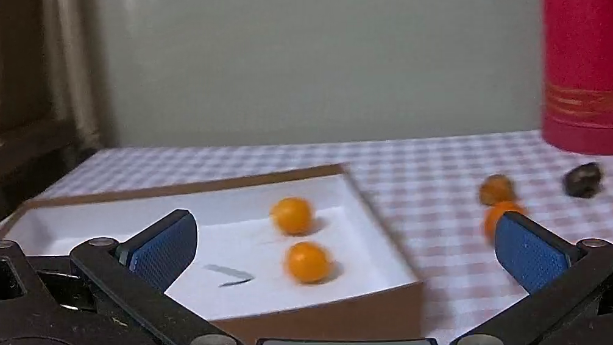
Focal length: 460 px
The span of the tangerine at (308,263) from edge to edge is 1.3 inches.
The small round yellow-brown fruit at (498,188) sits 15.6 inches from the camera.
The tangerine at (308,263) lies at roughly 12.1 inches from the camera.
